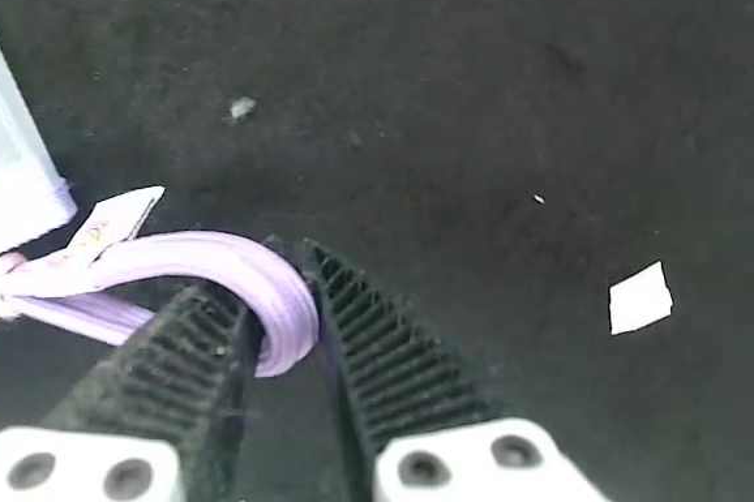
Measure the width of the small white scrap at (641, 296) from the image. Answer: approximately 0.023m
